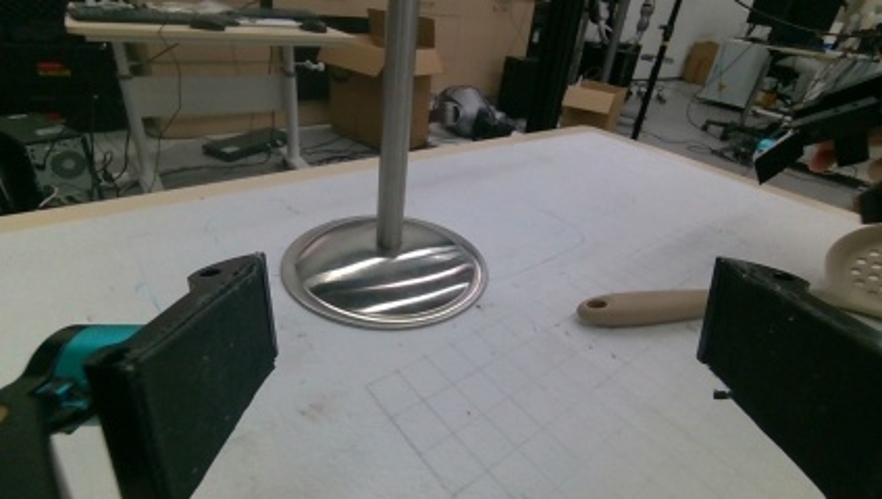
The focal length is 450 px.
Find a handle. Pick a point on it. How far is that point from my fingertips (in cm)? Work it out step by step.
Where the fingertips would meet: at (479, 279), depth ≈ 11.4 cm
Handle: at (641, 306), depth ≈ 30.0 cm
Forward = object depth - fingertip depth = 30.0 - 11.4 = 18.6 cm
Right of the fingertips ≈ 12.4 cm
Down from the fingertips ≈ 3.1 cm
Total distance = sqrt(forward^2 + right^2 + down^2) = sqrt(18.6^2 + 12.4^2 + 3.1^2) = 22.6 cm
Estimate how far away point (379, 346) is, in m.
0.26
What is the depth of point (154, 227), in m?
0.35
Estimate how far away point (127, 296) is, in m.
0.28
